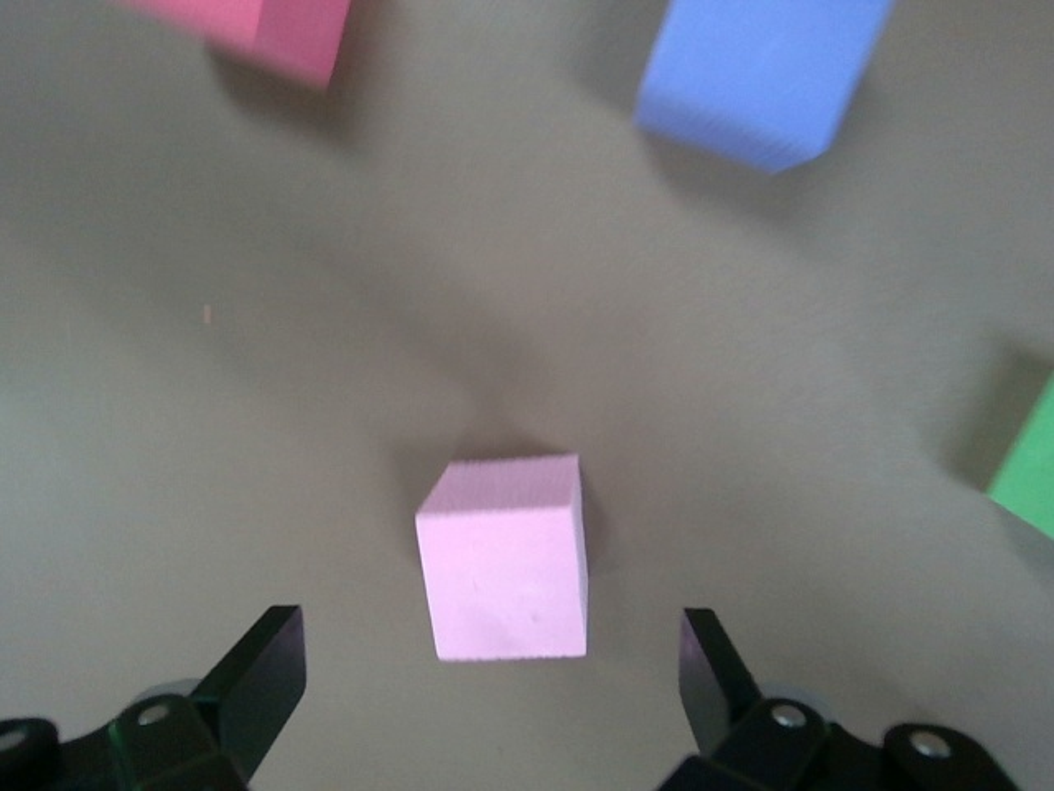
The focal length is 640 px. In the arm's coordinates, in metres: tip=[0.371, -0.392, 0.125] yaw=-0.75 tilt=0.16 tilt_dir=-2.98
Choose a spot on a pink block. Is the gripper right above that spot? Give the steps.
Pink block: at (499, 523)
Where the gripper would land: (522, 533)
Offset right in the picture ≈ -0.008 m
Offset up in the picture ≈ 0.004 m
Picture right, in the arm's axes = (cos(yaw), sin(yaw)) = (cos(-0.75), sin(-0.75)) = (0.732, -0.682)
Picture up, in the arm's axes = (-sin(yaw), cos(yaw)) = (0.682, 0.732)
Move = offset right × picture right + offset up × picture up = -0.008 × (0.732, -0.682) + 0.004 × (0.682, 0.732) = (-0.003, 0.008) m
Goal = tip + move = (0.371, -0.392) + (-0.003, 0.008) = (0.368, -0.384) m
Length of the move = √((-0.003)² + 0.008²) = 0.009 m
Lined up (within 0.02 m)? 0.009 < 0.02, so yes
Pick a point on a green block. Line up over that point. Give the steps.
Green block: at (1023, 485)
Where the gripper would land: (522, 533)
Offset right in the picture ≈ 0.200 m
Offset up in the picture ≈ 0.003 m
Picture right, in the arm's axes = (cos(yaw), sin(yaw)) = (cos(-0.75), sin(-0.75)) = (0.732, -0.682)
Picture up, in the arm's axes = (-sin(yaw), cos(yaw)) = (0.682, 0.732)
Move = offset right × picture right + offset up × picture up = 0.200 × (0.732, -0.682) + 0.003 × (0.682, 0.732) = (0.148, -0.134) m
Goal = tip + move = (0.371, -0.392) + (0.148, -0.134) = (0.519, -0.526) m
Length of the move = √(0.148² + (-0.134)²) = 0.200 m
Lined up to begin with (within 0.02 m)? 0.200 ≥ 0.02, so no
